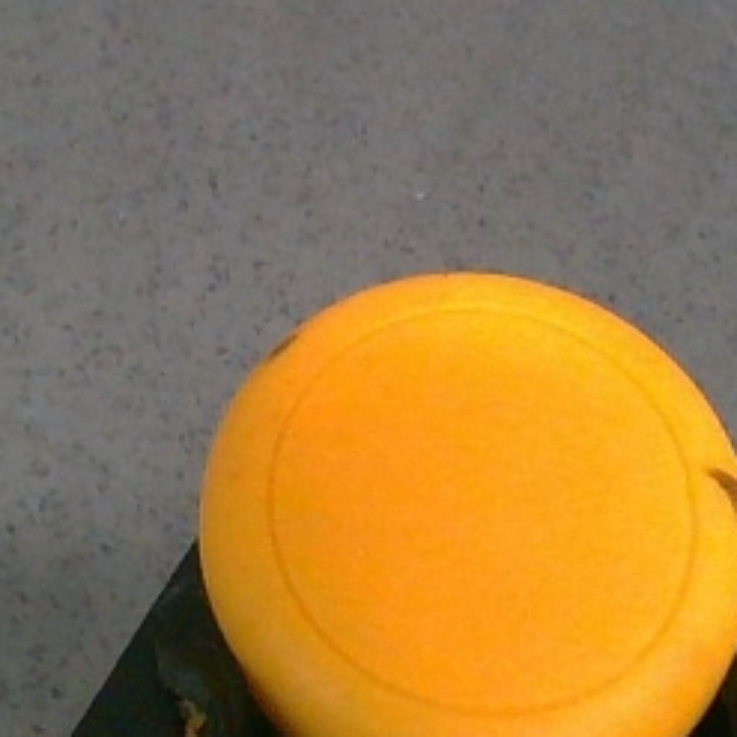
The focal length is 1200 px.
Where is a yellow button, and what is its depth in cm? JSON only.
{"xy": [478, 520], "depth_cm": 7.6}
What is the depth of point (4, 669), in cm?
24.8
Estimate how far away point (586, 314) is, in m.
0.09
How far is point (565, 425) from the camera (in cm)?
7.9
